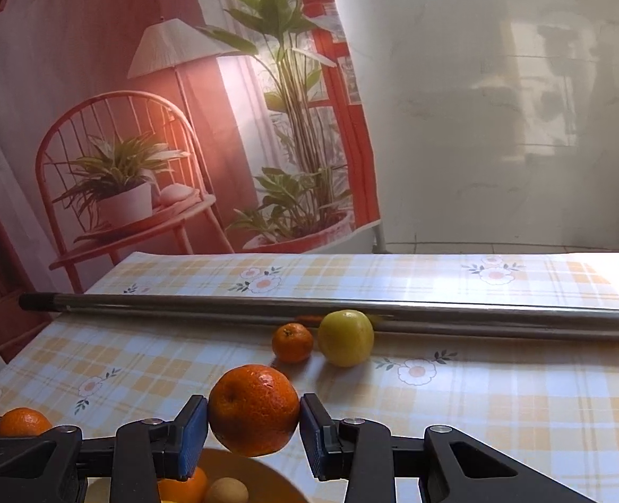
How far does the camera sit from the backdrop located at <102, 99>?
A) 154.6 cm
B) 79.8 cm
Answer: B
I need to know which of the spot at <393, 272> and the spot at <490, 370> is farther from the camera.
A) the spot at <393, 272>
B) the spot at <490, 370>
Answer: A
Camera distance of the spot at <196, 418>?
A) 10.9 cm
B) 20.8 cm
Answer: A
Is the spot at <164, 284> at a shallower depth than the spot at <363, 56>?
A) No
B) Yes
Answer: B
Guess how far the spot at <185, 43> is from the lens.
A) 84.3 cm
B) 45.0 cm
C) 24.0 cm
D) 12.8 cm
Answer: A
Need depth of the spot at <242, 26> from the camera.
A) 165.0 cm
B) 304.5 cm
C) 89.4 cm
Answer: C
